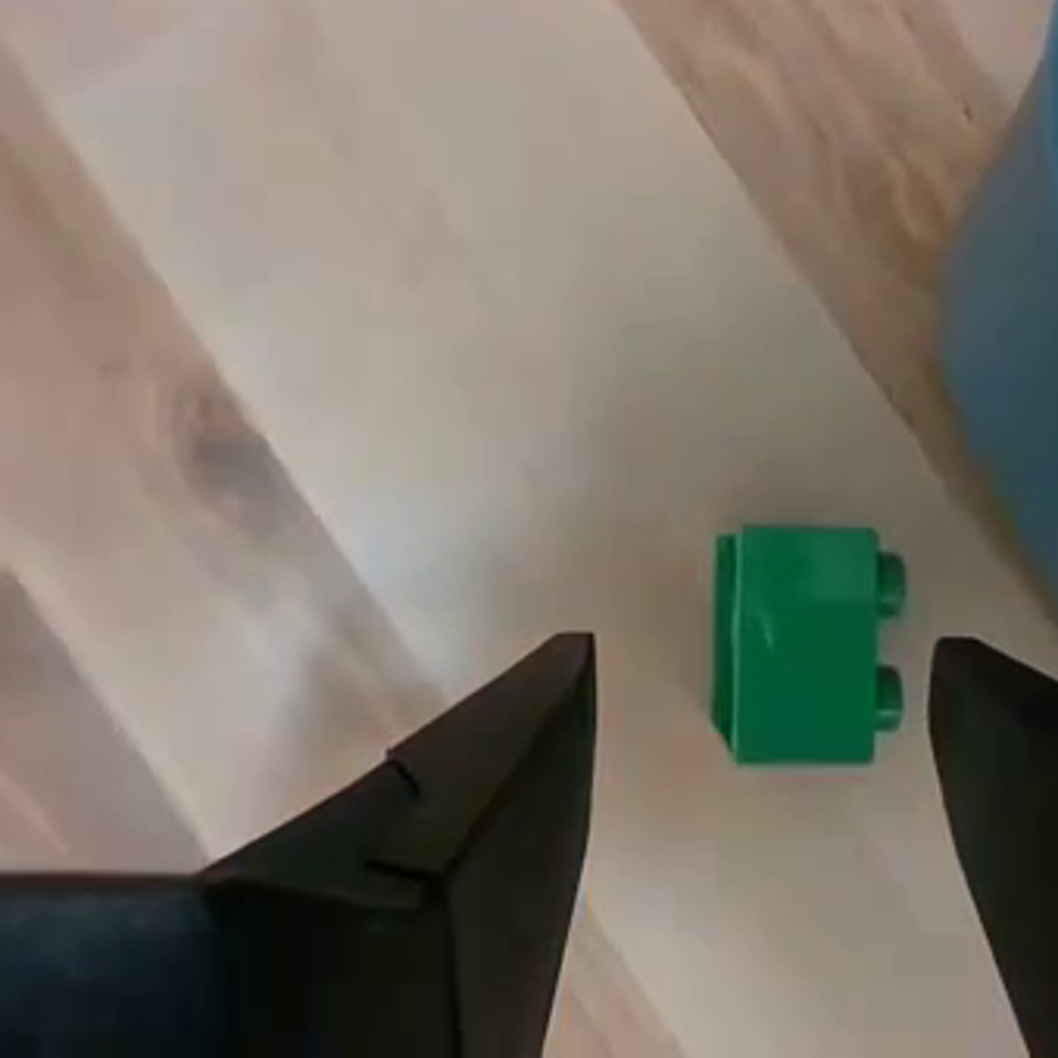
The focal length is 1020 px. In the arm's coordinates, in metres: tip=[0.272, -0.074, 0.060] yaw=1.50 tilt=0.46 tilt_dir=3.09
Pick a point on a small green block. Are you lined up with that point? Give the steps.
Small green block: at (800, 650)
Going straight down, the gripper lands at: (755, 670)
Offset right in the image ≈ 0.006 m
Offset up in the image ≈ 0.003 m
Image right, in the arm's axes = (cos(yaw), sin(yaw)) = (cos(1.50), sin(1.50)) = (0.071, 0.997)
Image up, in the arm's axes = (-sin(yaw), cos(yaw)) = (-0.997, 0.071)
Move = offset right * image right + offset up * image up = 0.006 * (0.071, 0.997) + 0.003 * (-0.997, 0.071) = (-0.003, 0.006) m
Goal = tip + move = (0.272, -0.074) + (-0.003, 0.006) = (0.269, -0.068) m
Length of the move = sqrt((-0.003)^2 + 0.006^2) = 0.007 m
Lined up (within 0.02 m)? 0.007 < 0.02, so yes
